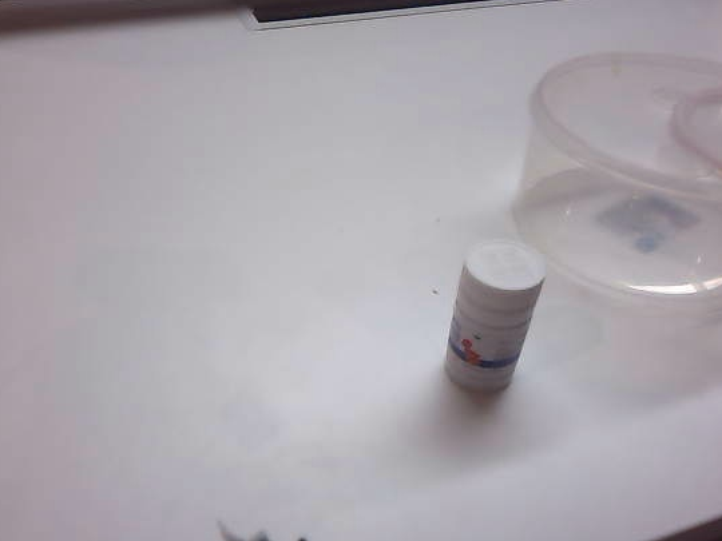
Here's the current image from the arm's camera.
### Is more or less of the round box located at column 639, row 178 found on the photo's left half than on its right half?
Less

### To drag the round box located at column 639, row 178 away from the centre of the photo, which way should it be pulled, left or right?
Right

